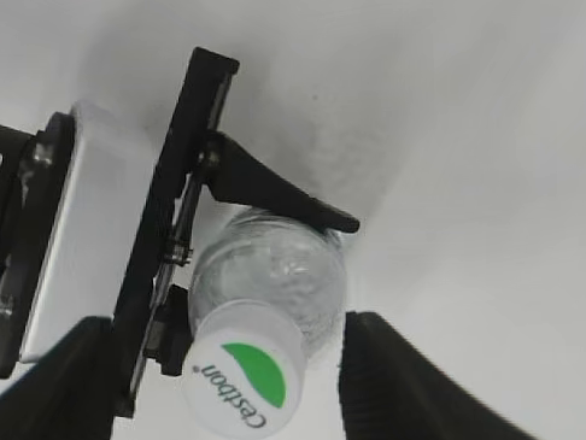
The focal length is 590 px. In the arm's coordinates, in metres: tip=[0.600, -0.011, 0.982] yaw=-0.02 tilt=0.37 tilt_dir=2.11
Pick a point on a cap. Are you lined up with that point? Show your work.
Cap: pixel (246, 386)
Spot straight below the gripper: (256, 309)
Error right in the picture ≈ -0.002 m
Error up in the picture ≈ -0.019 m
Picture right, in the arm's axes = (cos(yaw), sin(yaw)) = (cos(-0.02), sin(-0.02)) = (1.000, -0.020)
Picture up, in the arm's axes = (-sin(yaw), cos(yaw)) = (0.020, 1.000)
Move = error right × picture right + error up × picture up = -0.002 × (1.000, -0.020) + (-0.019) × (0.020, 1.000) = (-0.002, -0.019) m
New position = tip + move = (0.600, -0.011) + (-0.002, -0.019) = (0.598, -0.030) m
Distance to move = √((-0.002)² + (-0.019)²) = 0.019 m
Lined up (within 0.02 m)? 0.019 < 0.02, so yes
